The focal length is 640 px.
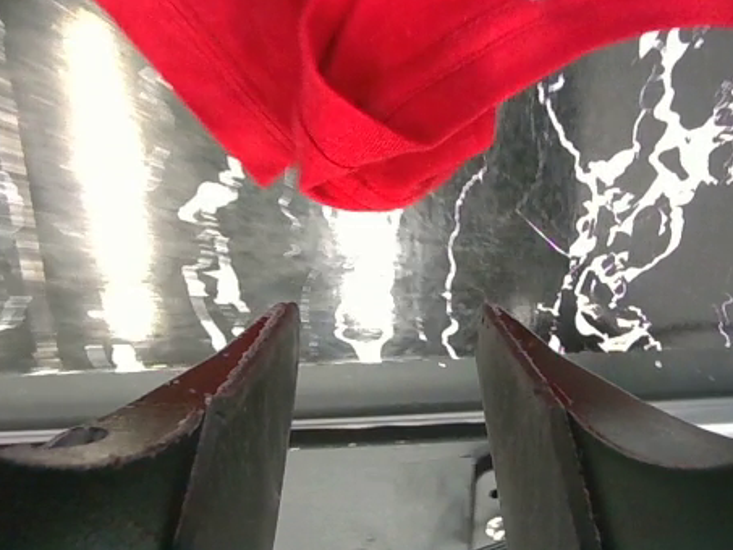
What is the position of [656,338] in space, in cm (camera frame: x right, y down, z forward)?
(13.4, 3.0, 28.9)

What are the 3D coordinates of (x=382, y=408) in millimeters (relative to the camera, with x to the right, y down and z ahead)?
(8, 62, 301)

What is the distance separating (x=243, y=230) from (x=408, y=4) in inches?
4.44

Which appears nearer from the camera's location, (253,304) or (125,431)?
(125,431)

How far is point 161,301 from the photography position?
27.1 cm

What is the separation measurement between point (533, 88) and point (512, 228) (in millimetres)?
59

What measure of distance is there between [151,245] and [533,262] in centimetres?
16.0

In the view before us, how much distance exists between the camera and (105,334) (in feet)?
0.90

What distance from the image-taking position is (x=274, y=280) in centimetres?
26.9

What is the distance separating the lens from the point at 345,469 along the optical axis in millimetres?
307

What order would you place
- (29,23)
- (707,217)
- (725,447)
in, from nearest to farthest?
1. (725,447)
2. (29,23)
3. (707,217)

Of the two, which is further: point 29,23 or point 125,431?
point 29,23

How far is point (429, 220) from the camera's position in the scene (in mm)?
262

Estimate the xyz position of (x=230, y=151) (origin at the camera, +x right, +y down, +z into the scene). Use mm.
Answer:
(-52, -48, 243)

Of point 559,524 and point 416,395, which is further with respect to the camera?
point 416,395

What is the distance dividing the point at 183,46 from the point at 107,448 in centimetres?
19.0

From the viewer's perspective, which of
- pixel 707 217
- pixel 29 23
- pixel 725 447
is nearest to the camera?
pixel 725 447

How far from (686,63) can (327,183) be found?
15.3 centimetres

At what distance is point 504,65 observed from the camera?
0.644ft

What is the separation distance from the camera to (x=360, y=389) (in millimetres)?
295

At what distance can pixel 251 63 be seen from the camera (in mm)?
231

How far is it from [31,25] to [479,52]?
0.16m

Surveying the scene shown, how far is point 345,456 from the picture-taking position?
30.4 cm
